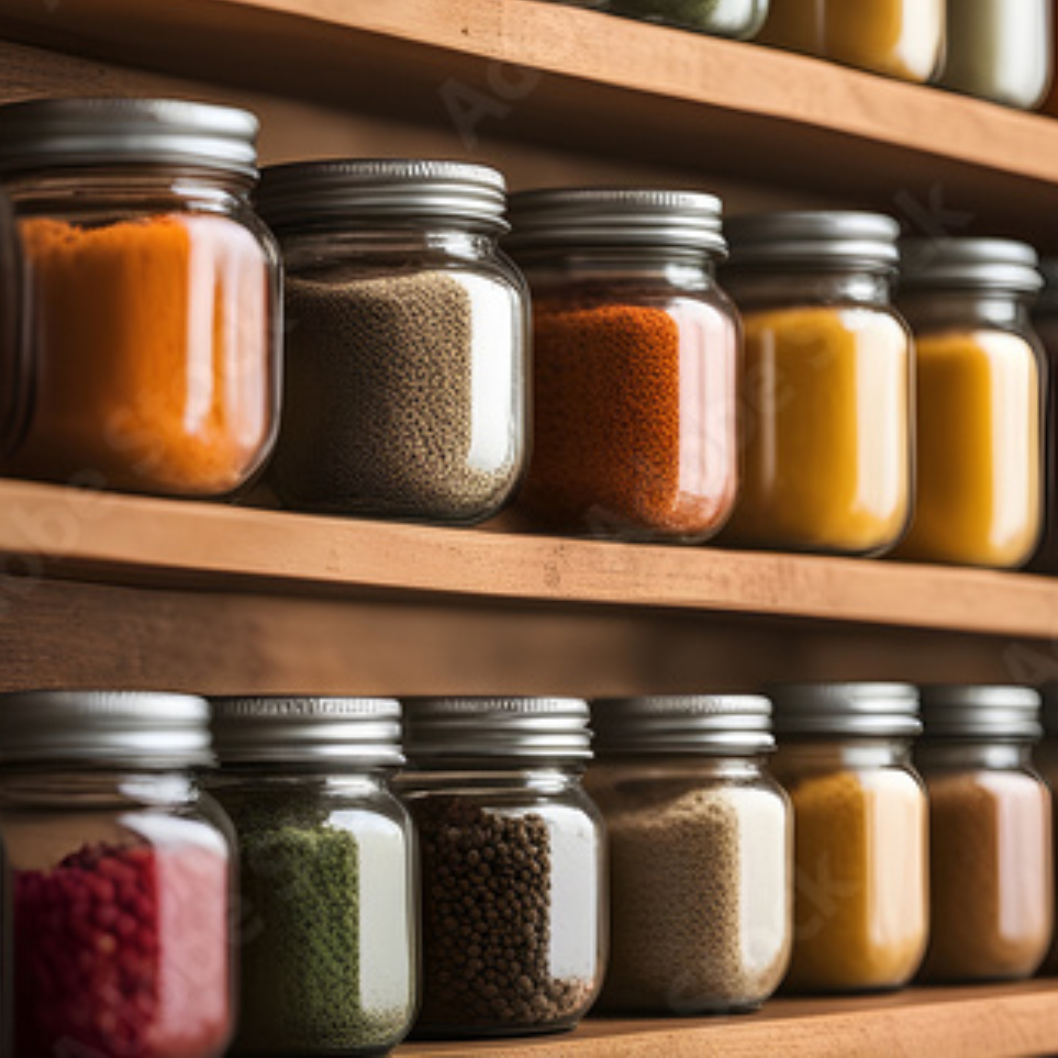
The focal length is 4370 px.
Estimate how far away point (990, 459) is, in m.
1.413
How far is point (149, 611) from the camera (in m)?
1.331
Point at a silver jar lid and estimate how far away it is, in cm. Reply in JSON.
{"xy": [123, 133], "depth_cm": 118.0}
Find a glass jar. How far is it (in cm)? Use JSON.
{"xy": [143, 294], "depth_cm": 115.9}
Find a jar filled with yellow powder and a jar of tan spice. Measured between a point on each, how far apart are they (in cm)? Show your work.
Jar filled with yellow powder: pixel (822, 383), depth ≈ 135.4 cm
Jar of tan spice: pixel (987, 835), depth ≈ 141.1 cm
Offset across the image ≈ 15.8 cm
Depth offset = 141.1 - 135.4 = 5.7 cm
Total distance = sqrt(offset across the image^2 + depth offset^2) = sqrt(15.8^2 + 5.7^2) = 16.8 cm
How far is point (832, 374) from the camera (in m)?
1.355
